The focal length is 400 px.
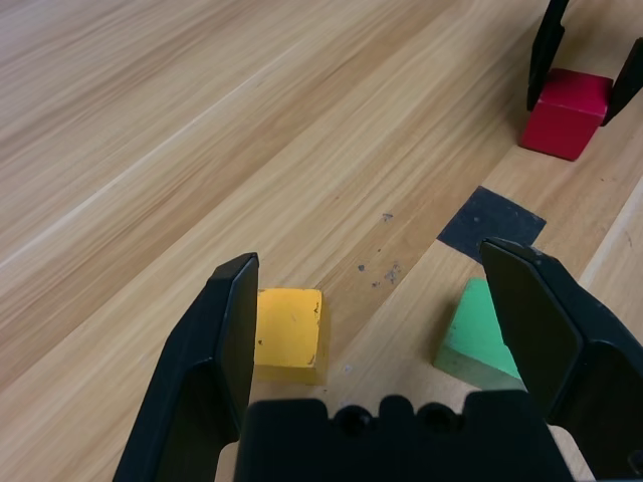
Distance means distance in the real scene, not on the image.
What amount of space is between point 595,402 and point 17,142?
42.4 cm

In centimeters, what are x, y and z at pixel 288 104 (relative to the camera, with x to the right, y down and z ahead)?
(-2.8, -11.7, 33.6)

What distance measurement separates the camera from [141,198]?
11.56 inches

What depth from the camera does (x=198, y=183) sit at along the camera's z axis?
0.298m

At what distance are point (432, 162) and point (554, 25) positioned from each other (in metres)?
0.107

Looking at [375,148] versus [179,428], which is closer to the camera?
[179,428]

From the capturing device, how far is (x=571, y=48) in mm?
338

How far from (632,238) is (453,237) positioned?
10.8 centimetres

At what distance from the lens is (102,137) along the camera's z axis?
33.3cm

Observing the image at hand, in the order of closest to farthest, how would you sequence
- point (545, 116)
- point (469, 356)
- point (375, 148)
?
point (469, 356), point (545, 116), point (375, 148)

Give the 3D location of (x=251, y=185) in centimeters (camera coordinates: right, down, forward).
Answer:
(-5.2, -4.3, 29.3)

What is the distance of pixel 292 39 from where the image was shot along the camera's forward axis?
15.08 inches

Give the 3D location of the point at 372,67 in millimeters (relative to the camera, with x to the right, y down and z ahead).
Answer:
(45, -156, 351)

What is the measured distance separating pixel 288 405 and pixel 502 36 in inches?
15.62

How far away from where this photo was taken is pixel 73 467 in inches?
7.87

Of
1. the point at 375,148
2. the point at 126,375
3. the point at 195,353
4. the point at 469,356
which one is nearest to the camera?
the point at 195,353

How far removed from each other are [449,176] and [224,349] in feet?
0.786

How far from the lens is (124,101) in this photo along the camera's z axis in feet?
1.167

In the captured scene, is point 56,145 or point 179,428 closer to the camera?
point 179,428

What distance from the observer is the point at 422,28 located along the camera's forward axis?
1.217 ft

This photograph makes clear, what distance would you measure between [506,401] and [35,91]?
1.514ft

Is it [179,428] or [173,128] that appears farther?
[173,128]

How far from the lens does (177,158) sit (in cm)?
31.3
